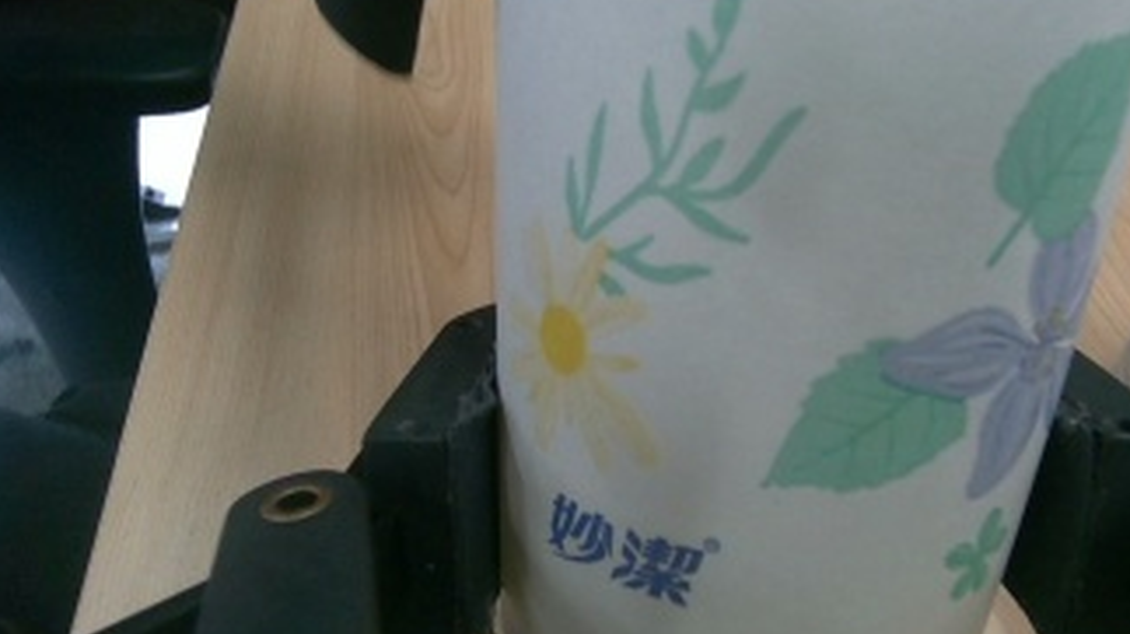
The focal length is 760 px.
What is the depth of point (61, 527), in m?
0.254
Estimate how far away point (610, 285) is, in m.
0.062
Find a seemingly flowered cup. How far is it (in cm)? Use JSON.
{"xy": [823, 75], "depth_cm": 5.1}
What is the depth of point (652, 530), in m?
0.067
